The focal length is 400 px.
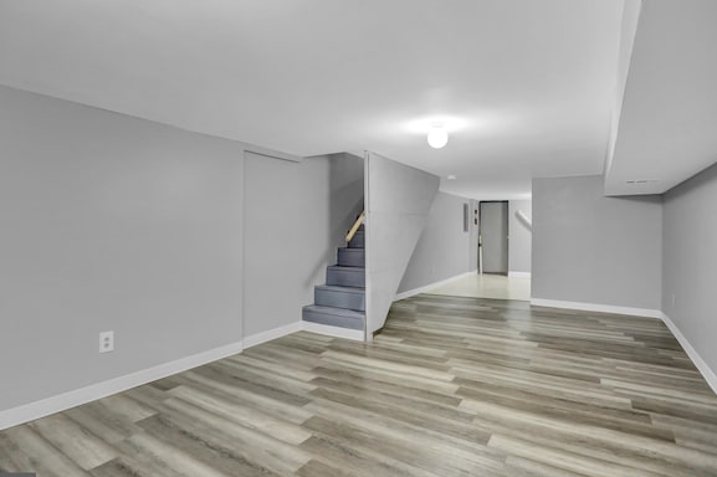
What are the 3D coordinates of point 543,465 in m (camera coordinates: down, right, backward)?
(1.20, 0.98, -2.14)

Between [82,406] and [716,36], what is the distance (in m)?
3.78

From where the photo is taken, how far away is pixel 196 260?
11.9 ft

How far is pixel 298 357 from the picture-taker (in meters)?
3.94

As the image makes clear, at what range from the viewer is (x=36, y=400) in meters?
2.56

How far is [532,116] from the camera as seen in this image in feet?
10.2

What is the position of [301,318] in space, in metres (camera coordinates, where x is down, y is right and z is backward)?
(1.01, -0.73, -5.01)

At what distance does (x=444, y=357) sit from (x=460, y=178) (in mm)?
3612

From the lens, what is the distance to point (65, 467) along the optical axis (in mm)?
2048

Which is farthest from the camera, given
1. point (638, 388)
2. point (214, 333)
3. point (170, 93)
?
point (214, 333)

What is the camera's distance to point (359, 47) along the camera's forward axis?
1.97m

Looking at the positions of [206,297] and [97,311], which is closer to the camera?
[97,311]

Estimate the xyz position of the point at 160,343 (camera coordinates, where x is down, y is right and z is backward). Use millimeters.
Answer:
(888, -1674, -3318)

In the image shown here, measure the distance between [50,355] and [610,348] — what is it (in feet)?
16.5

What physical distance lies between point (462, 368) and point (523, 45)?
2.72 m

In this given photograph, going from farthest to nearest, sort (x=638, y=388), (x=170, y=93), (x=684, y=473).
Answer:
(x=638, y=388) > (x=170, y=93) > (x=684, y=473)

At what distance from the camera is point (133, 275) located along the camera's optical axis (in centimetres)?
310

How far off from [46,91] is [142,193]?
2.99 ft

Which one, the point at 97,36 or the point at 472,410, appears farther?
the point at 472,410

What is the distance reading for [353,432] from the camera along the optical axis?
8.08 ft

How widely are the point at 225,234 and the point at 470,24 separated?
2.95m

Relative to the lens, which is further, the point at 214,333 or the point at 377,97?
the point at 214,333

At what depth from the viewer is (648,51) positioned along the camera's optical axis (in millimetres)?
1254
